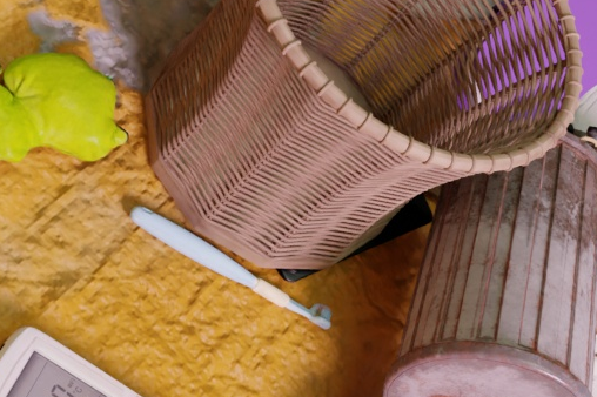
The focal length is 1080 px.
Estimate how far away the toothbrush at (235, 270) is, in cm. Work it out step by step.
Edge pixels: (130, 211), (331, 323)
Actual span across the view ~ 14.7 cm
Span in the image = sqrt((331 - 130)**2 + (323 - 211)**2) = 230 px
Depth = focal length * actual span / span in the image = 1080 * 14.7 / 230 = 69.0 cm
